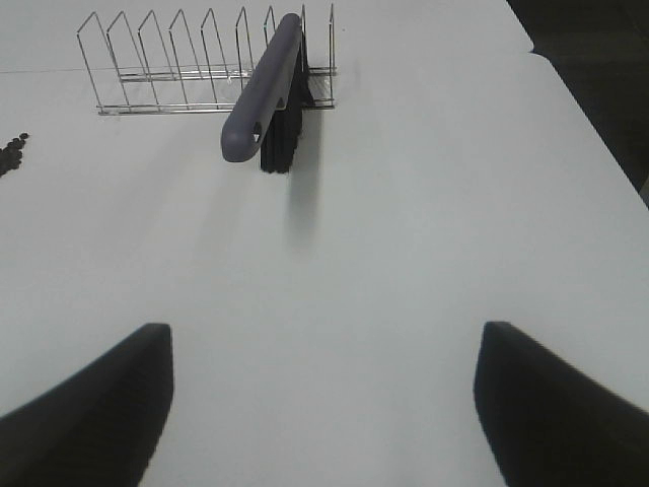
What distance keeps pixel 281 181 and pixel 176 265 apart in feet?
0.484

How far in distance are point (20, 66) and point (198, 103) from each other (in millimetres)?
287

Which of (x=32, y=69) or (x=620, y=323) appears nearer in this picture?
(x=620, y=323)

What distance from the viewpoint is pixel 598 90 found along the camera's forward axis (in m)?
2.124

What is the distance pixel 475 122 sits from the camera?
62.0 centimetres

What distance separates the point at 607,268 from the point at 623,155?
162.3cm

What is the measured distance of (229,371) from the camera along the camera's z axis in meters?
0.395

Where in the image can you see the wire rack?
[172, 60]

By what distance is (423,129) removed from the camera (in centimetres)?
61.2

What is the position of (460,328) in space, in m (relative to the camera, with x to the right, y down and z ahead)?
(0.112, 0.084, 0.418)

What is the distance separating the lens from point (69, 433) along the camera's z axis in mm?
73

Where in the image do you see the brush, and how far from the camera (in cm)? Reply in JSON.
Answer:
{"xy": [265, 91], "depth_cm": 45.0}

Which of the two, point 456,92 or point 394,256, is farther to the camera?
point 456,92

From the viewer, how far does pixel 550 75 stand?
690 millimetres

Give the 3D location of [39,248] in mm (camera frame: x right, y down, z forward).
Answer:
(-272, 21, 488)

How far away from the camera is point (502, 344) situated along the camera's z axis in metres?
0.106

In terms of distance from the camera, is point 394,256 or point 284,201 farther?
point 284,201

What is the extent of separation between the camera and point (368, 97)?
0.661 meters

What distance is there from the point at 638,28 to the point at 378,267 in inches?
107.17
